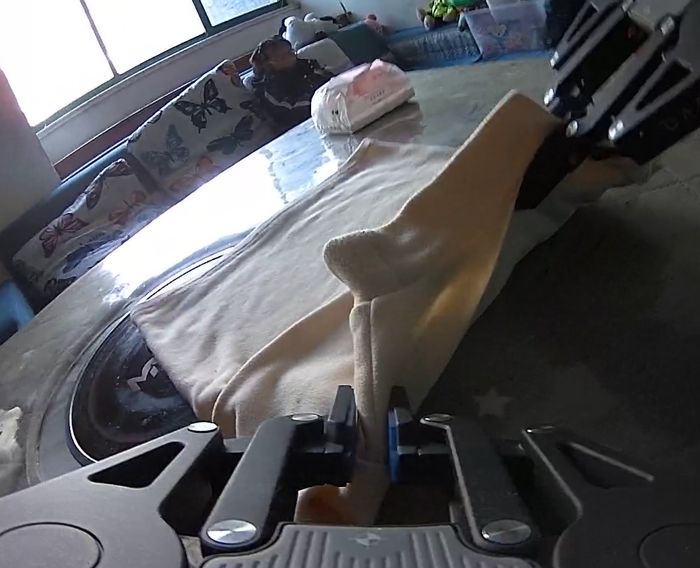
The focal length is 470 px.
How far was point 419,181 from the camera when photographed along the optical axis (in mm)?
371

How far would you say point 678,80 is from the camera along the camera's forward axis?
128 millimetres

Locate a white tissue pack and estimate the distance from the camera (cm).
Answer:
[362,96], 57.5 cm

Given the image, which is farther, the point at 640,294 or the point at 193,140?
the point at 193,140

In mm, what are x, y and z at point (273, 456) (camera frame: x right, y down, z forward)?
(-16, 35, 89)

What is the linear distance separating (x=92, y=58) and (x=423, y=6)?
2005 mm

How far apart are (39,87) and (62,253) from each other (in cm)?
135.6

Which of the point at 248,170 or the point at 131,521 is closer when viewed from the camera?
the point at 131,521

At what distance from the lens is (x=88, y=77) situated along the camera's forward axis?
2.293 metres

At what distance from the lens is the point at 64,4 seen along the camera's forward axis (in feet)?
6.707

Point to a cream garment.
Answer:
(305, 282)

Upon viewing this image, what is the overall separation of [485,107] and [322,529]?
1.663ft

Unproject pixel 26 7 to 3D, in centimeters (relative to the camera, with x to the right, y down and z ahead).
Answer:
(-190.5, -160.0, 188.6)

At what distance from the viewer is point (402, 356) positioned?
15.2 cm

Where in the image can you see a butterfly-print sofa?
[165,155]

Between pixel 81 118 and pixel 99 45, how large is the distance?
512 millimetres

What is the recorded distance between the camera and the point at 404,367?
0.151m

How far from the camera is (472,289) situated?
0.167 m

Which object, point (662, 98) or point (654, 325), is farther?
point (654, 325)

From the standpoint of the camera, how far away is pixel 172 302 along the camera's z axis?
0.369 m
